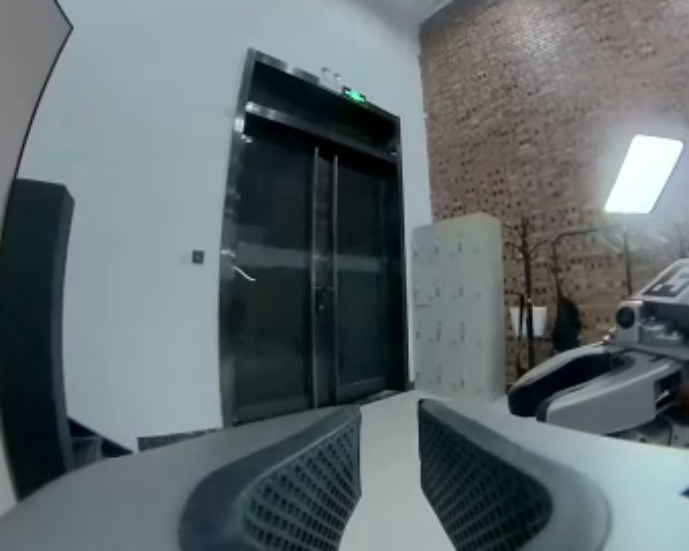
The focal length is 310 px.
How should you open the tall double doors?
Grip a long vertical handle and move it gently
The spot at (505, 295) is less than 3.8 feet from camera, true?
Nope
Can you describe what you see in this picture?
Past two gripper fingers with textured pads, there is a room with dark double doors in a white wall, a pale locker cabinet, a brick wall, a bright light panel and part of another robotic device on the right.
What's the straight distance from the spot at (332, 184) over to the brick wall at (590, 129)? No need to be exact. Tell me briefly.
Around 8 feet.
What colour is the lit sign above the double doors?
Green
